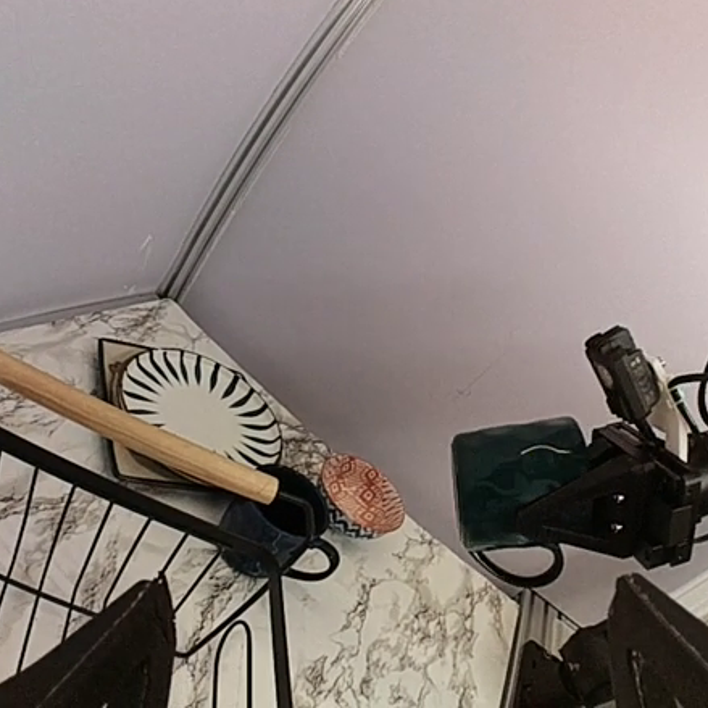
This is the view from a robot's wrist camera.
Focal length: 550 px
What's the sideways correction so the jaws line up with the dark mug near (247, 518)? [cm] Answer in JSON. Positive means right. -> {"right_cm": -12.5}
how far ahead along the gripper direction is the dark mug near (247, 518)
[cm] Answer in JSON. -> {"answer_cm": 28.5}
